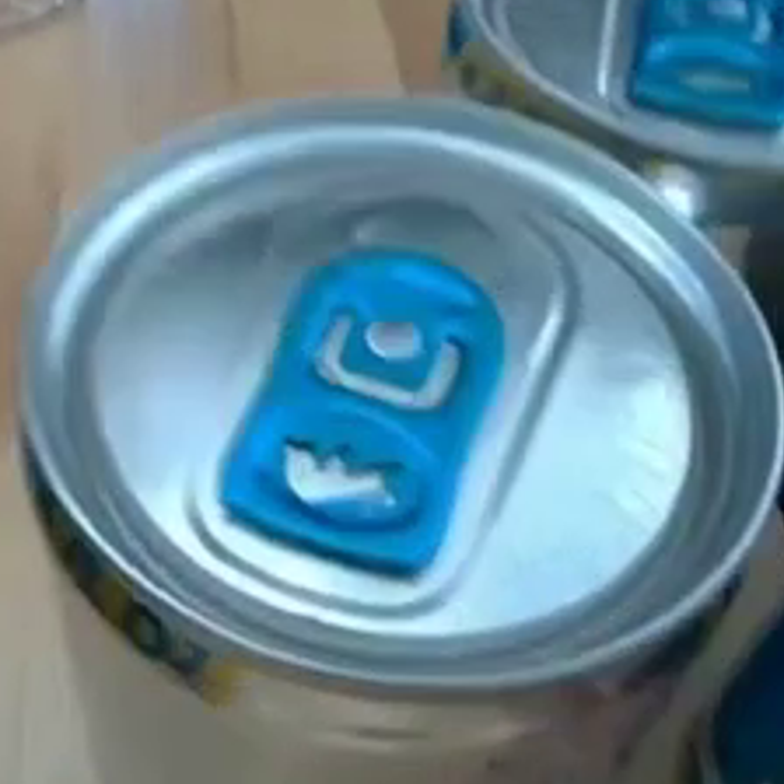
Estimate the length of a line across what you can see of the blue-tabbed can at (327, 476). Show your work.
Actual span ~ 4.8 cm
Endpoints: (26, 476), (778, 476)
Span in pixels = 778 - 26 = 752 px
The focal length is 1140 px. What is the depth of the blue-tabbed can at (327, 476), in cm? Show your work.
Depth = focal length * actual span / span in pixels = 1140 * 4.8 / 752 = 7.3 cm
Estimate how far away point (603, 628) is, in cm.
6.6
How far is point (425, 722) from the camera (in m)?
0.064
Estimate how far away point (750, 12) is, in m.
0.109
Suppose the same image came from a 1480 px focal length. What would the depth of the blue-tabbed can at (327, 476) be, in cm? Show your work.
Depth = focal length * actual span / span in pixels = 1480 * 4.8 / 752 = 9.4 cm
